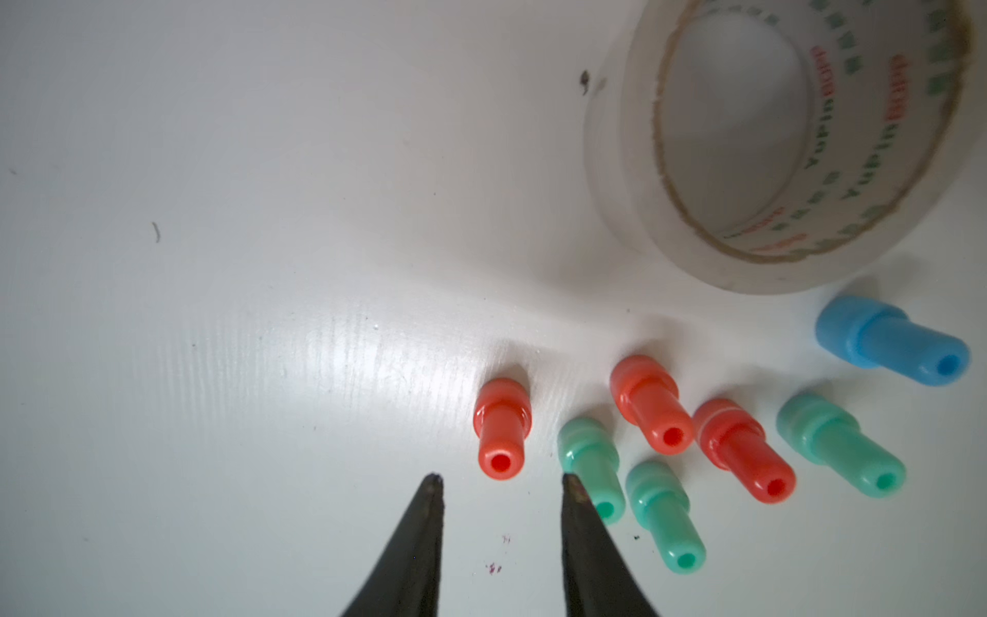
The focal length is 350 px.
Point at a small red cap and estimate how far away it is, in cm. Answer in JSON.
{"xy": [735, 446], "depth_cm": 14.7}
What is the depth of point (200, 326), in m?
0.152
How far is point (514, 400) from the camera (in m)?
0.150
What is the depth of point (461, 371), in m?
0.160
